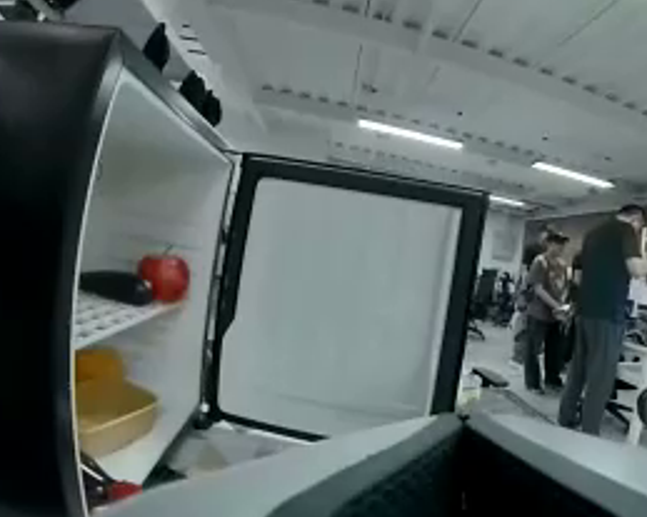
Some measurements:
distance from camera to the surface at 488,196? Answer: around 0.55 metres
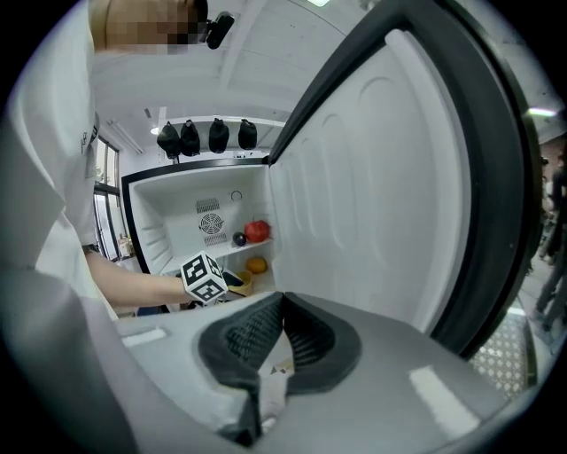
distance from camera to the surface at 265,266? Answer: around 0.56 metres
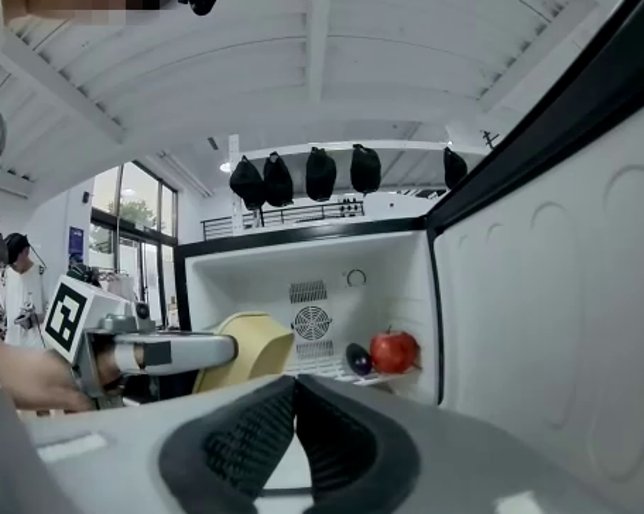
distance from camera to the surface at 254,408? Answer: around 0.07 metres
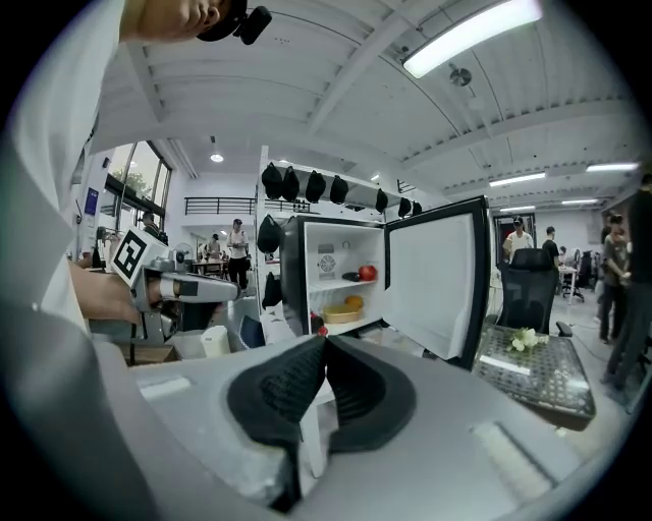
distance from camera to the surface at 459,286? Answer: around 0.33 metres
